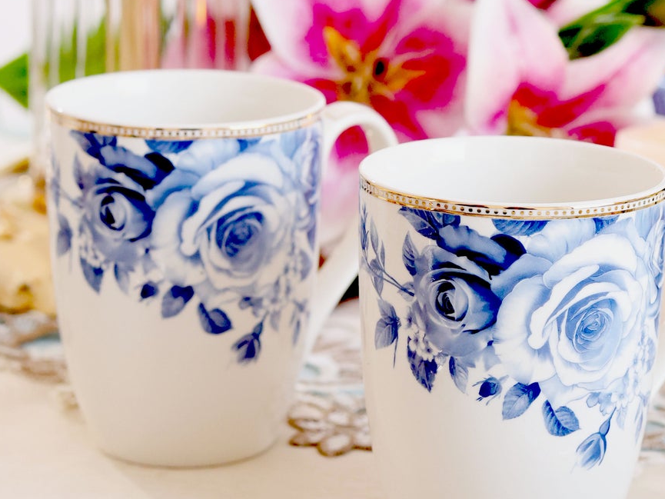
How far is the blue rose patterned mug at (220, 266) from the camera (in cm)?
116.6
